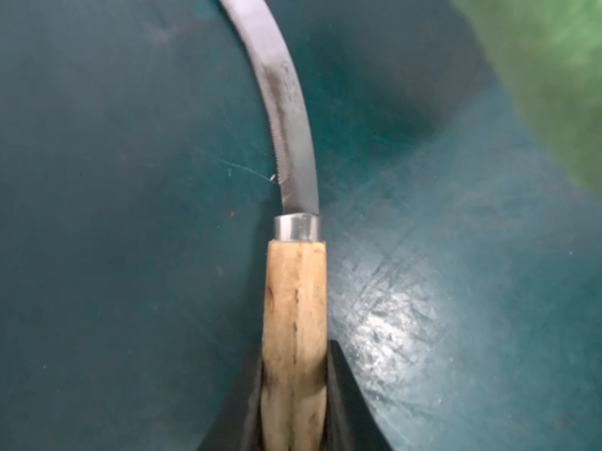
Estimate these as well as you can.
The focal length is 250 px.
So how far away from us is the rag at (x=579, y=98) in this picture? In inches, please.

4 in

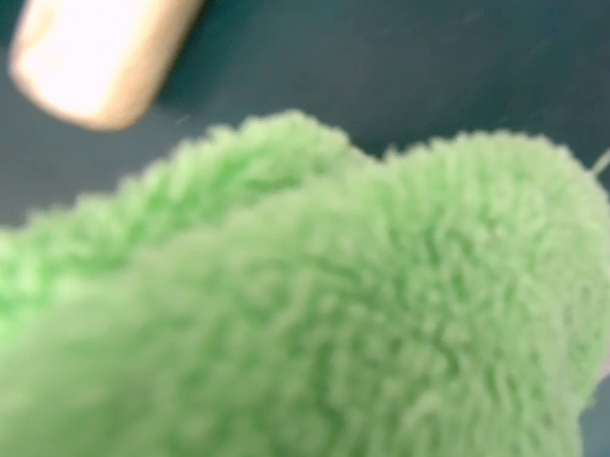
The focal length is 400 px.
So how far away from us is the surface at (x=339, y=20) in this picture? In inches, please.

4 in

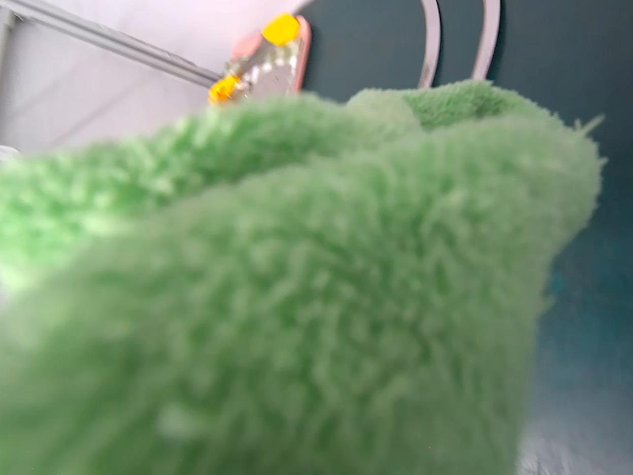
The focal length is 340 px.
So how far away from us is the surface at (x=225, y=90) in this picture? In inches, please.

28 in

